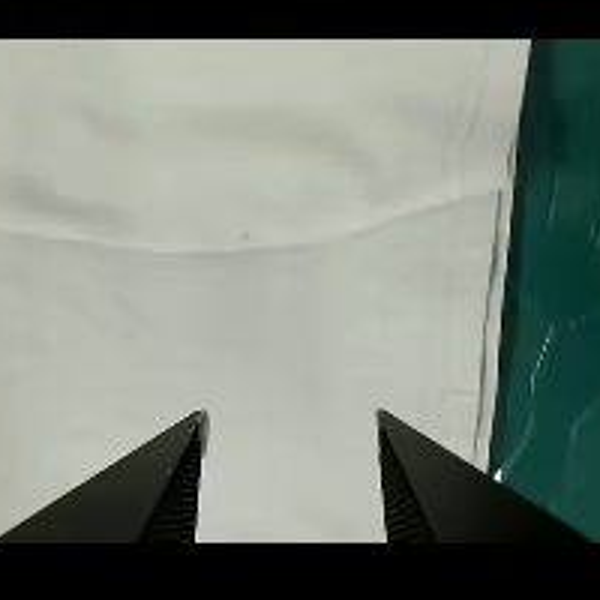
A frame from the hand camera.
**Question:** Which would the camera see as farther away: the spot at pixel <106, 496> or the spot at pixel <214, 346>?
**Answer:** the spot at pixel <214, 346>

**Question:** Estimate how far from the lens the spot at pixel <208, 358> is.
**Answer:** 0.318 m

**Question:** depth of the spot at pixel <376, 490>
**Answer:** 0.317 m

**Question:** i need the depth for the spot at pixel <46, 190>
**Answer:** 0.319 m

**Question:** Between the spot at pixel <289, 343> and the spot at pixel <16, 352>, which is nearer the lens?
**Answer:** the spot at pixel <289, 343>

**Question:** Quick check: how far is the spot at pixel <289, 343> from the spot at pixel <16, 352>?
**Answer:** 0.154 m

